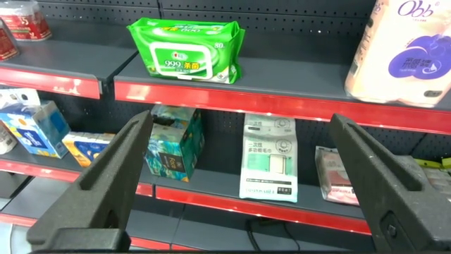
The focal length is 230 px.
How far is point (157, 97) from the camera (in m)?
0.447
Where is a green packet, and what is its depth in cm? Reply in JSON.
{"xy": [188, 49], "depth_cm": 39.2}
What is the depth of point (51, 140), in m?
0.702
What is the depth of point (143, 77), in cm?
44.9
